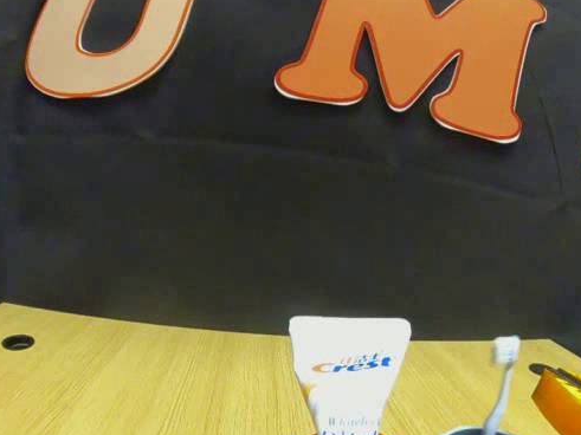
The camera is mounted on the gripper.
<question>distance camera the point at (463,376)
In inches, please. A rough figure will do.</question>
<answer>approximately 19 inches</answer>
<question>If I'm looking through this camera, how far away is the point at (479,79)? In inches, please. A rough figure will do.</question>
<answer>approximately 19 inches</answer>
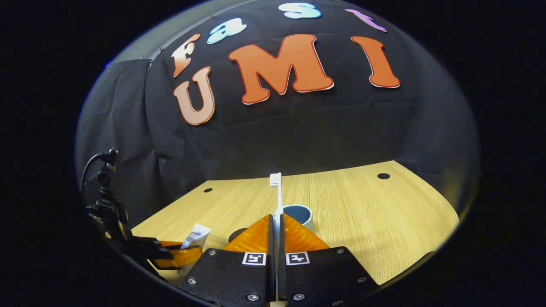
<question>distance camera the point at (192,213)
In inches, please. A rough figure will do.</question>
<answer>approximately 18 inches</answer>
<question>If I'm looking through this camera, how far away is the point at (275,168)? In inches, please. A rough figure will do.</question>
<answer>approximately 28 inches</answer>
